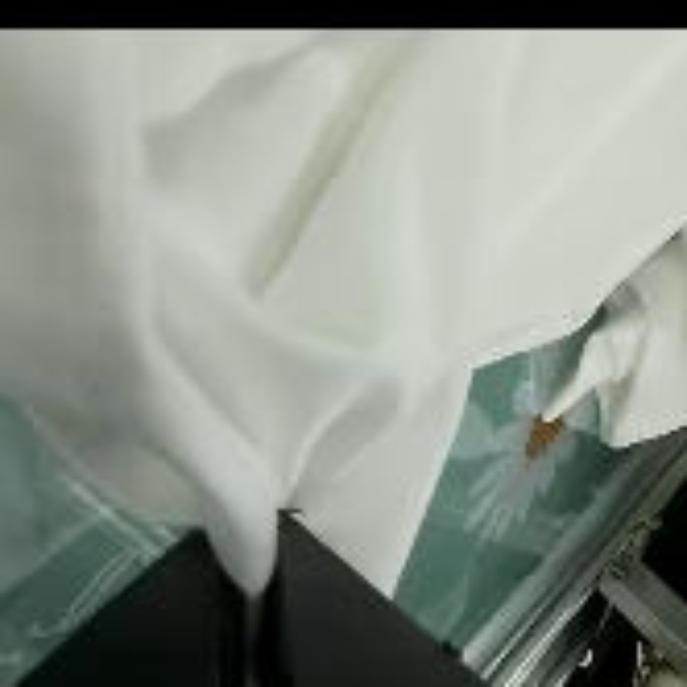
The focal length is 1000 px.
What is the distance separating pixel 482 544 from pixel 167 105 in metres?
0.29

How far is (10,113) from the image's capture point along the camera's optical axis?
0.454 feet

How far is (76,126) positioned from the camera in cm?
14.7

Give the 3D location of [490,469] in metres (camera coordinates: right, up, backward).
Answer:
(0.055, -0.047, -0.374)

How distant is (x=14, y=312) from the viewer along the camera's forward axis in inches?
6.04

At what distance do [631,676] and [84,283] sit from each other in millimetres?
568

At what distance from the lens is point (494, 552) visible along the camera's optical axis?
1.414 feet

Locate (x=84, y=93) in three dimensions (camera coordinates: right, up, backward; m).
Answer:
(-0.038, 0.037, -0.146)

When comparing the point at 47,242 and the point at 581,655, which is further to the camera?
the point at 581,655

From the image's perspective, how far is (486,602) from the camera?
1.504ft

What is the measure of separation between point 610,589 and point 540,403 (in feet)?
0.88

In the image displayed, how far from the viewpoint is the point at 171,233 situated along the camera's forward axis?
0.575 ft

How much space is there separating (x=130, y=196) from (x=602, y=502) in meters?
0.45

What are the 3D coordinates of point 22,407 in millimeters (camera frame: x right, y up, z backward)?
(-53, -11, -162)

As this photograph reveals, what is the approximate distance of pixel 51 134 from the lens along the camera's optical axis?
14.5cm

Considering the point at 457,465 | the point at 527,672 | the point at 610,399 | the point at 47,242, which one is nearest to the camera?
the point at 47,242

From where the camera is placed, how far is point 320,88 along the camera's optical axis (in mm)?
193

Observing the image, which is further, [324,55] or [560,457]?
[560,457]

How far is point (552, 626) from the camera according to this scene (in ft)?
1.87

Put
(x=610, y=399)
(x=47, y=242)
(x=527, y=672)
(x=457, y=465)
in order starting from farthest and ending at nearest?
(x=527, y=672)
(x=610, y=399)
(x=457, y=465)
(x=47, y=242)

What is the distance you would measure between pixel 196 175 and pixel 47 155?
0.119 feet

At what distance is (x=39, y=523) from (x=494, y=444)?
0.708 feet
